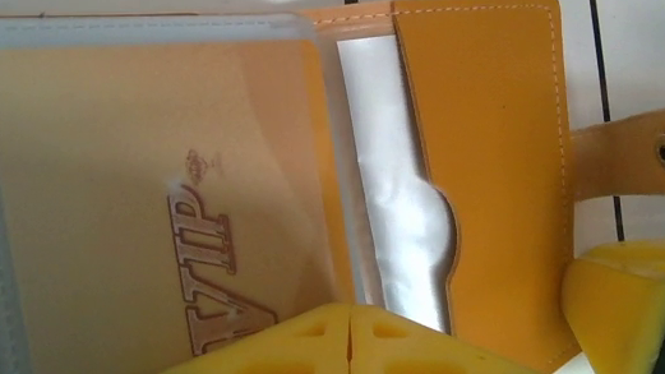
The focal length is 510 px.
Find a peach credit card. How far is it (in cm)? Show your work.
Position in the image: (164, 183)
Opposite edges: (12, 253), (323, 202)
Size in the image = sqrt((323 - 12)^2 + (253 - 202)^2) = 315 px
True size ≈ 4.9 cm
Depth = focal length * true size / size in the image = 510 * 4.9 / 315 = 7.9 cm
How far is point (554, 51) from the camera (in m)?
0.135
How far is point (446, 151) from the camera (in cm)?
11.4
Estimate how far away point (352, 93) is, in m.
0.108
